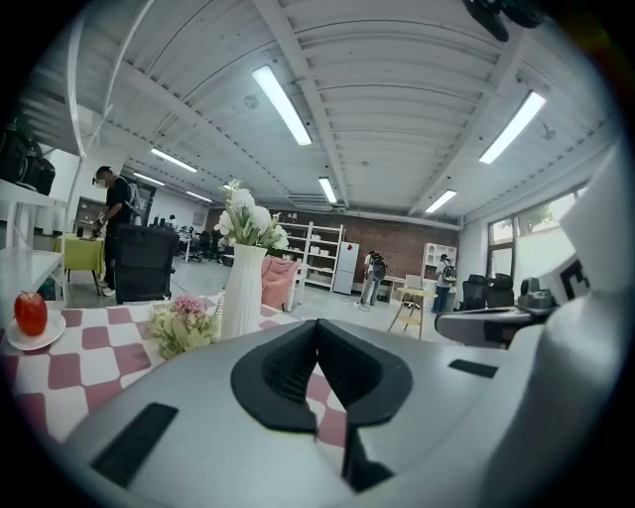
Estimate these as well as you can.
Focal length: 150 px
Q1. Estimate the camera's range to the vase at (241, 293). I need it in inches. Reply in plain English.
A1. In camera coordinates, the vase at (241, 293) has a depth of 11.8 in.

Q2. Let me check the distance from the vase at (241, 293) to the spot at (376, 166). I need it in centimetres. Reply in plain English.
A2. The estimated distance from the spot at (376, 166) to the vase at (241, 293) is 317.7 cm.

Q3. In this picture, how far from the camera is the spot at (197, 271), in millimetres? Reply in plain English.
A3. The camera sees the spot at (197, 271) at a depth of 3265 mm.

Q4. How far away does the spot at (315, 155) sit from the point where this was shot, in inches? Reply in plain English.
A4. From the lens, the spot at (315, 155) is about 103.7 in away.

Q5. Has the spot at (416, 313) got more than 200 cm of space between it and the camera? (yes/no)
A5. yes

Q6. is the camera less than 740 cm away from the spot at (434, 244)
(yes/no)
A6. yes

